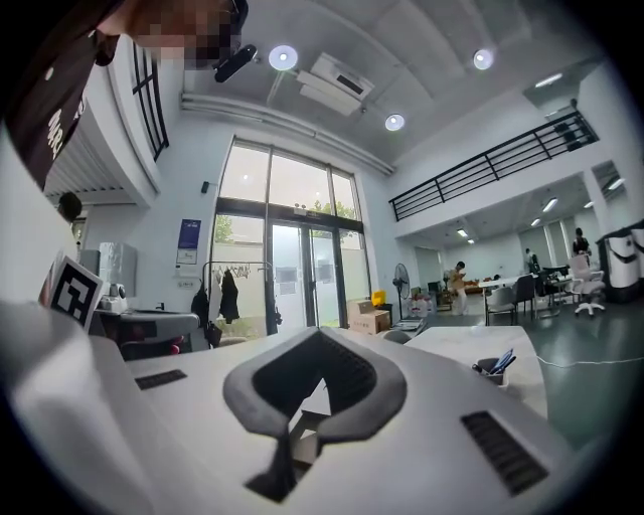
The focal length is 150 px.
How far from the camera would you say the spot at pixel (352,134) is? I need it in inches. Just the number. 160.6
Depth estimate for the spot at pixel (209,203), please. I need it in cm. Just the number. 201.8
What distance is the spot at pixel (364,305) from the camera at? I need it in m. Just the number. 2.956
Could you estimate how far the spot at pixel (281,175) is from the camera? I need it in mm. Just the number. 3170
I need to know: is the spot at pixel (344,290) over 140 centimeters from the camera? Yes
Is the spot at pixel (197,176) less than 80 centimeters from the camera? No
